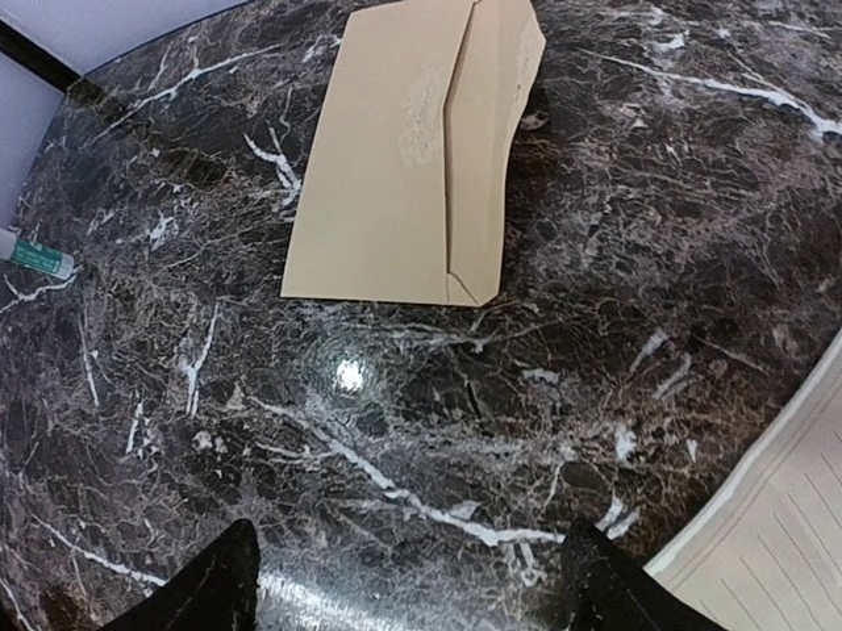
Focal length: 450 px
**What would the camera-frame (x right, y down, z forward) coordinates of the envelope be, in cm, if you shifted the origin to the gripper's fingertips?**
(-0.4, -10.1, 12.6)

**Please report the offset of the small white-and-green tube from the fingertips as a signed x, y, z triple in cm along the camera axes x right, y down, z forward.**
(-32.6, -10.4, 19.9)

